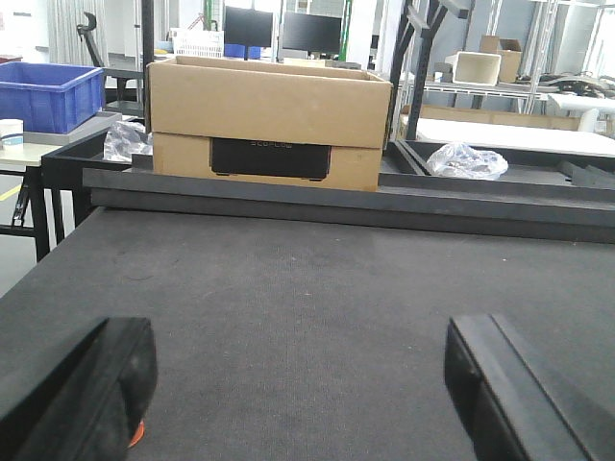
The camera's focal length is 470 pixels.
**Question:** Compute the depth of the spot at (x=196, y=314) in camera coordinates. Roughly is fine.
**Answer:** around 25 inches

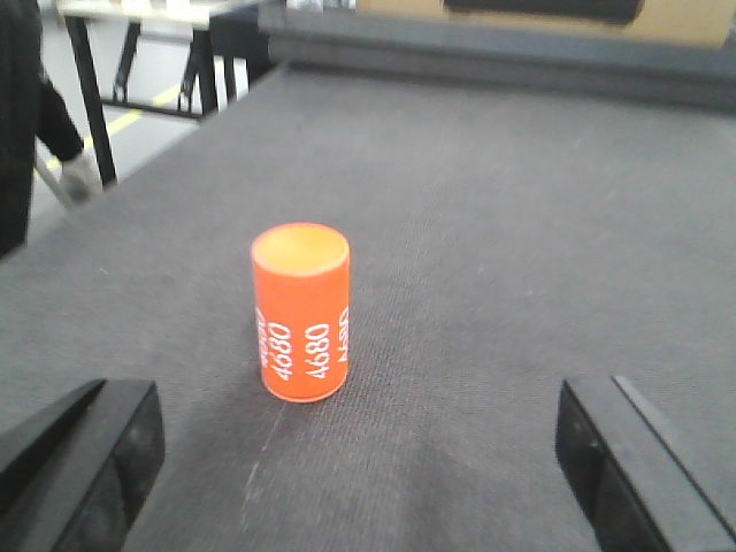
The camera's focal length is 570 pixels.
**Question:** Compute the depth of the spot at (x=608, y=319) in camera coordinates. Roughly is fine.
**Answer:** around 14 inches

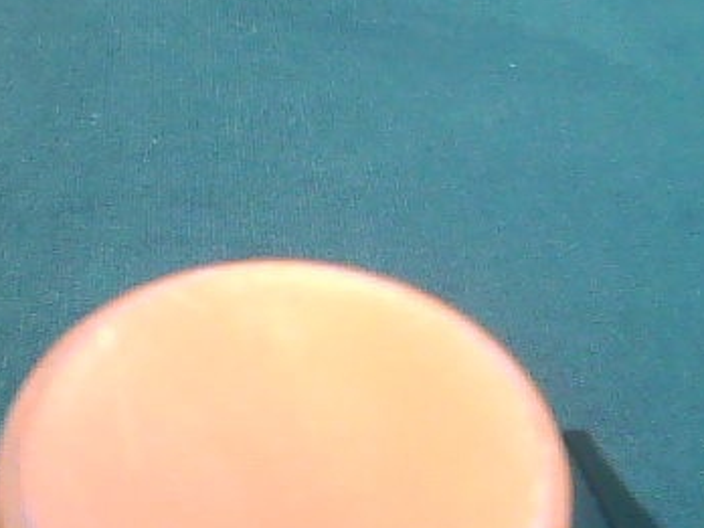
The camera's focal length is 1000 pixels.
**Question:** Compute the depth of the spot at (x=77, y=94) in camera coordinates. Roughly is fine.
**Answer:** around 21 inches

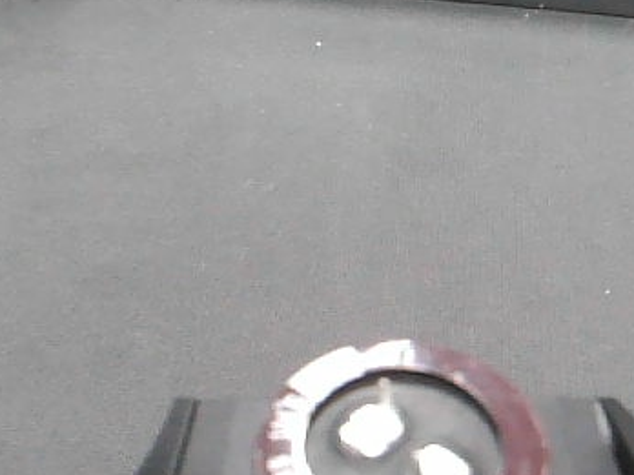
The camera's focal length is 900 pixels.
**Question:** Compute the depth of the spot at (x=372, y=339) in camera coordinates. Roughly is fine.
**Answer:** around 21 inches

